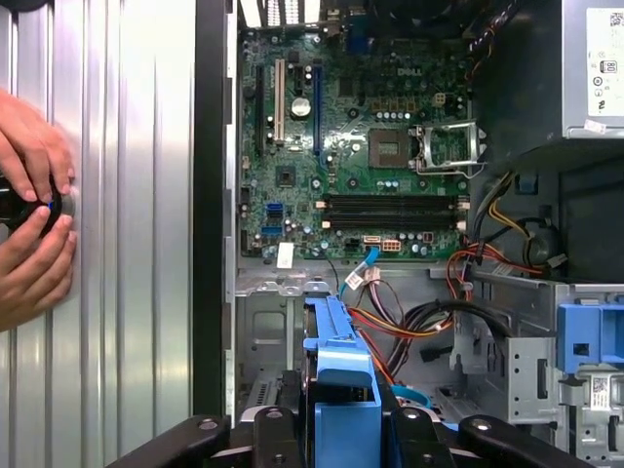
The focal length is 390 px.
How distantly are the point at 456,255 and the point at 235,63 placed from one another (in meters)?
0.28

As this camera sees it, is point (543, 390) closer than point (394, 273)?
Yes

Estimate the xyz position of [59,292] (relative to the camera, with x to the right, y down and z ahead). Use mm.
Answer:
(-270, 57, 408)

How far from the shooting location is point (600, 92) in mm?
274

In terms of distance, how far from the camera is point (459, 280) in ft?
1.30

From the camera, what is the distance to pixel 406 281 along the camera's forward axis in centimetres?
42.3

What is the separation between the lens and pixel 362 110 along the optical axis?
0.41m

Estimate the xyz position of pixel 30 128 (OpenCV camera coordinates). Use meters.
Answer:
(-0.284, -0.112, 0.384)

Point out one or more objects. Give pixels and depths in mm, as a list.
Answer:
- table (127, 292): 425 mm
- disk (342, 375): 120 mm
- motherboard (361, 156): 413 mm

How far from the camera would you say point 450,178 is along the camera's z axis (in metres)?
0.41

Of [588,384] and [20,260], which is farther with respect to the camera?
[20,260]

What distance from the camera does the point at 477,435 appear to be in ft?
0.33

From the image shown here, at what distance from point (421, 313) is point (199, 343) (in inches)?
8.65

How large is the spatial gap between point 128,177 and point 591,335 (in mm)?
448

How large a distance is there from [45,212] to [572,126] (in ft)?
1.55

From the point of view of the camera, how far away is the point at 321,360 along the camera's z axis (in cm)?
12.5

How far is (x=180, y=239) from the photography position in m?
0.43
